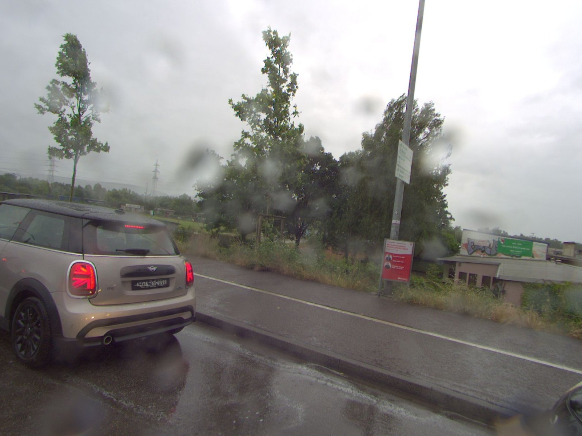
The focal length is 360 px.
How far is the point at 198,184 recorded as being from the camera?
4416 cm

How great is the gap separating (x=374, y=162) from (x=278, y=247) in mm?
24708

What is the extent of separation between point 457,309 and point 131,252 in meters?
6.48

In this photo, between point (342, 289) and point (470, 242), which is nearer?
point (342, 289)

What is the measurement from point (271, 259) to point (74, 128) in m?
12.8

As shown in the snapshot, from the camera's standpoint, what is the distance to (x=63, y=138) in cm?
1758

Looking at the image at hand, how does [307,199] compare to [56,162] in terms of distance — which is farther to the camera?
[307,199]

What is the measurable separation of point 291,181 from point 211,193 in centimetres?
3367

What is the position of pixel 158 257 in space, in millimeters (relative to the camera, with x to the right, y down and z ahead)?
(-1385, 394, 3733)

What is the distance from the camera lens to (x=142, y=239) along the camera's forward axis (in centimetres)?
382

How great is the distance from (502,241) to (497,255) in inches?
77.7

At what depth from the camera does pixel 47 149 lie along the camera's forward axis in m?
17.3

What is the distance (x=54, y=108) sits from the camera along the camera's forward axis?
16289mm

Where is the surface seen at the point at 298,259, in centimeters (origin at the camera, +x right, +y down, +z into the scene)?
(21, 109, 977)

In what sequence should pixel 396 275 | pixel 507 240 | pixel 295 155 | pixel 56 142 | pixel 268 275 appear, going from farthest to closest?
pixel 507 240
pixel 56 142
pixel 295 155
pixel 268 275
pixel 396 275

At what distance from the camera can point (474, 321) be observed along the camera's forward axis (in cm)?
669

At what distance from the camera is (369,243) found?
120ft

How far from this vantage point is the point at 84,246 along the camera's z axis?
3.25 meters

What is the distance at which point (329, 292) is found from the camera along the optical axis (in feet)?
25.2

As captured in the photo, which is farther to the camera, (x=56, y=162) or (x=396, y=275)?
(x=56, y=162)

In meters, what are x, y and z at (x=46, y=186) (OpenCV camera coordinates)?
(-14.25, -1.78, 20.90)

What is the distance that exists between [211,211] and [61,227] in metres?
39.4

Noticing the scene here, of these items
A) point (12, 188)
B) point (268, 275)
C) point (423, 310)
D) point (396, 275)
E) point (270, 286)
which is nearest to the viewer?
point (423, 310)
